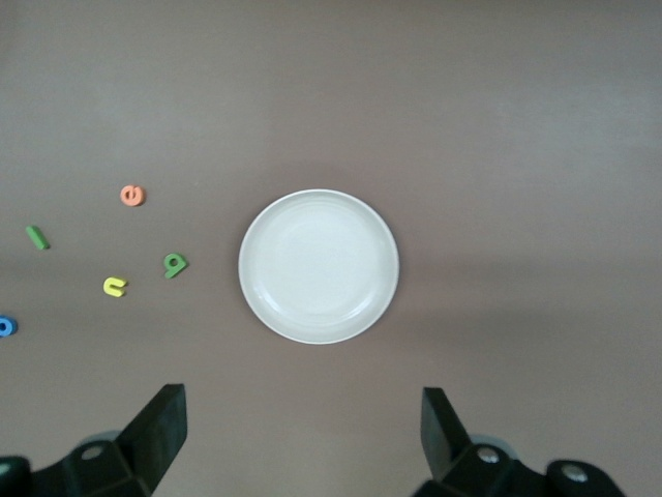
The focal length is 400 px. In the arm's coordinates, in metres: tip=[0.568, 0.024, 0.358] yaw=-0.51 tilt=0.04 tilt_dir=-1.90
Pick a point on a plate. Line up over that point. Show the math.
Plate: at (321, 264)
Spot straight below the gripper: (320, 253)
Offset right in the picture ≈ 0.000 m
Offset up in the picture ≈ -0.014 m
Picture right, in the arm's axes = (cos(yaw), sin(yaw)) = (cos(-0.51), sin(-0.51)) = (0.873, -0.488)
Picture up, in the arm's axes = (-sin(yaw), cos(yaw)) = (0.488, 0.873)
Move = offset right · picture right + offset up · picture up = 0.000 · (0.873, -0.488) + (-0.014) · (0.488, 0.873) = (-0.007, -0.012) m
Goal = tip + move = (0.568, 0.024) + (-0.007, -0.012) = (0.561, 0.012) m
Length of the move = √((-0.007)² + (-0.012)²) = 0.014 m
Lined up before the move (within 0.02 m)? 0.014 < 0.02, so yes
